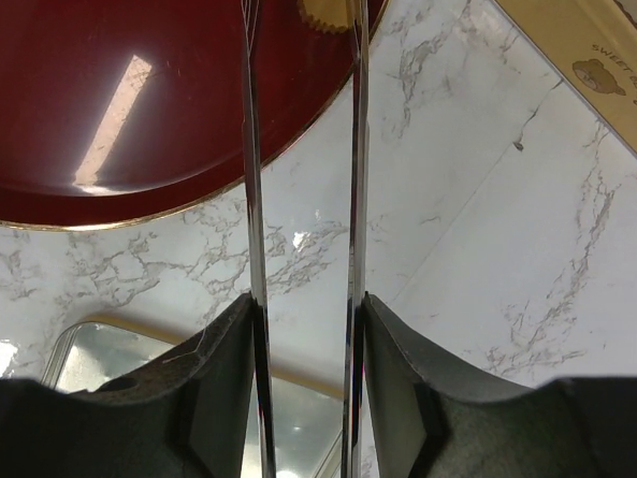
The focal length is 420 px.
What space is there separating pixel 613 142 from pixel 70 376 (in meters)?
0.341

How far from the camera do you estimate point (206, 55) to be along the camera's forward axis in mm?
195

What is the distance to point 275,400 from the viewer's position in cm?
26.1

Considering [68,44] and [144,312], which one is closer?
[68,44]

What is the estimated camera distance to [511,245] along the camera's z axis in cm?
25.3

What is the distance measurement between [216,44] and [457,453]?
7.64 inches

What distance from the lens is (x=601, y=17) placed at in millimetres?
170

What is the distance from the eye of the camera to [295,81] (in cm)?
20.2

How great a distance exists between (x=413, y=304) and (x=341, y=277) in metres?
0.049

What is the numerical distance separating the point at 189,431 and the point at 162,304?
0.180m

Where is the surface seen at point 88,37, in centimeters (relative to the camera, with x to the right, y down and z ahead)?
(-10.3, -9.0, 18.6)

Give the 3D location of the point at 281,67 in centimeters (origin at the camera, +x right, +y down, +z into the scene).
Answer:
(-1.7, -8.2, 20.0)

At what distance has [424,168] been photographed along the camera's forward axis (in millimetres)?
231

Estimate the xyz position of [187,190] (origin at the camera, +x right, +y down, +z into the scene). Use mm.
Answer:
(-63, -23, 200)

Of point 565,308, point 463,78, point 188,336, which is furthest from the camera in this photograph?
point 565,308

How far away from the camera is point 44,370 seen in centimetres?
23.6

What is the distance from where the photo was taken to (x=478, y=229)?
0.247m

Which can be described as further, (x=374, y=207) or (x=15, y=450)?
(x=374, y=207)

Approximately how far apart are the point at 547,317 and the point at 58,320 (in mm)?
296

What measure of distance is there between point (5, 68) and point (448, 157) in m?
0.218

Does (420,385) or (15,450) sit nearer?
(15,450)

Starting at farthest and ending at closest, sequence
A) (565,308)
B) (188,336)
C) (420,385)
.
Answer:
(565,308) → (188,336) → (420,385)

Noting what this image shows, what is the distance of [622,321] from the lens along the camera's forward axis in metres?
0.283
